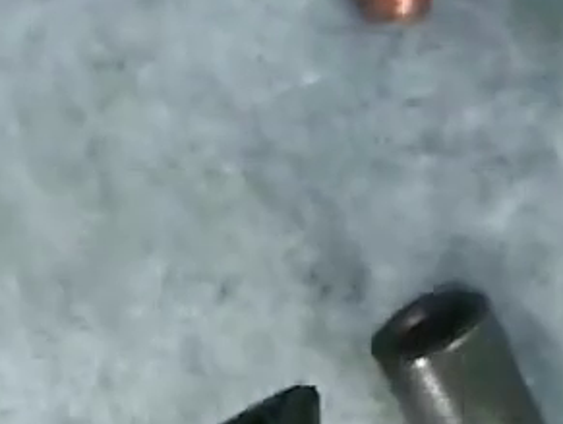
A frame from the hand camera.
point (442,105) camera range: 11.6 cm
3D dist point (177,244) to point (155,111): 2.1 cm
point (505,175) distance to camera: 11.8 cm
3D distance between point (68,153) and point (453,30): 5.8 cm
